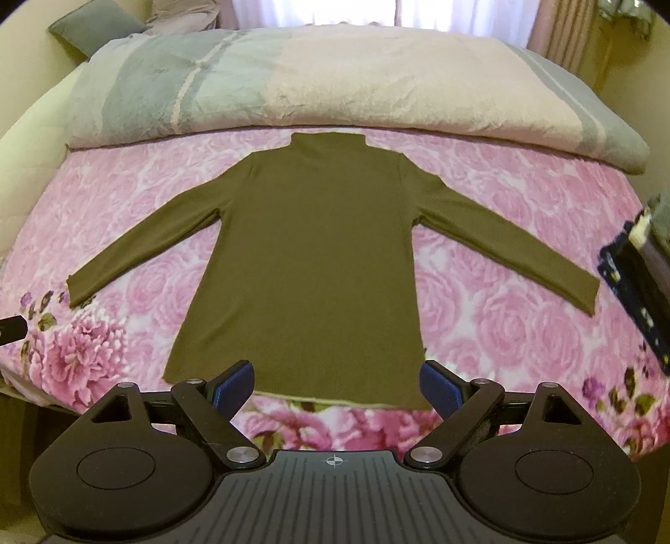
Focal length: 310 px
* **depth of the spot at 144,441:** 0.057 metres
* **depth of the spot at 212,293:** 0.475 metres
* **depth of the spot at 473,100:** 0.604 metres
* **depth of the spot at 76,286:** 0.493 metres
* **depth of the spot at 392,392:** 0.395 metres
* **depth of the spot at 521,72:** 0.669 metres
